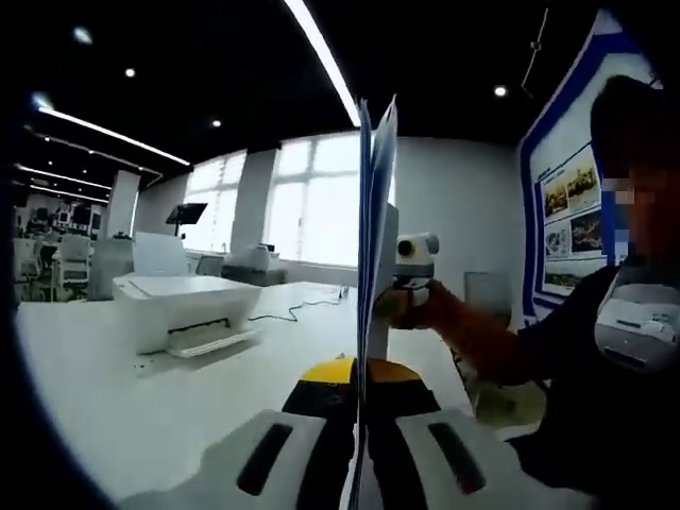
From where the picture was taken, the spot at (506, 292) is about 59.6 in away.
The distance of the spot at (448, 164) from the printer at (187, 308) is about 112.9 in.
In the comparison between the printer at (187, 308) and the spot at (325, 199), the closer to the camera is the printer at (187, 308).
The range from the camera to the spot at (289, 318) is 33.2 in.
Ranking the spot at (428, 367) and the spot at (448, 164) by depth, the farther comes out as the spot at (448, 164).
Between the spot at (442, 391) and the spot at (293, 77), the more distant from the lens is the spot at (293, 77).
